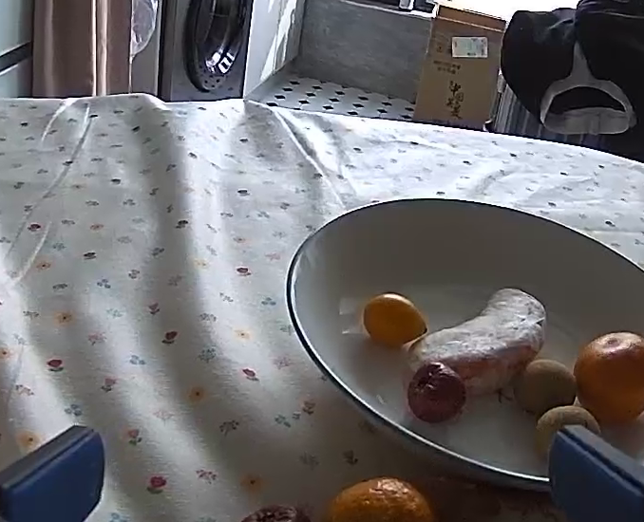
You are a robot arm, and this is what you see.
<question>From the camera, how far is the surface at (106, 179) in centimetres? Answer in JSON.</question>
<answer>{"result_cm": 44.0}</answer>
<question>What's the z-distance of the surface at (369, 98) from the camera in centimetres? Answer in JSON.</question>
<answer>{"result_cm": 280.5}</answer>
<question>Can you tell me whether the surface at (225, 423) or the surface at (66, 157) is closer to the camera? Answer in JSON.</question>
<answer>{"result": "surface at (225, 423)"}</answer>
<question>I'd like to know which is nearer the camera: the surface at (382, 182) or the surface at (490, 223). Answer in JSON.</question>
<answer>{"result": "surface at (490, 223)"}</answer>
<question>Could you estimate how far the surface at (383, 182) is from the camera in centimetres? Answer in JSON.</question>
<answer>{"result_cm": 49.6}</answer>
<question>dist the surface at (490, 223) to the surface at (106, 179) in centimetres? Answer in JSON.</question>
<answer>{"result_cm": 24.1}</answer>
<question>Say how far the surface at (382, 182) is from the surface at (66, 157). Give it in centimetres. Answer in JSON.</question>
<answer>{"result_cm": 22.2}</answer>
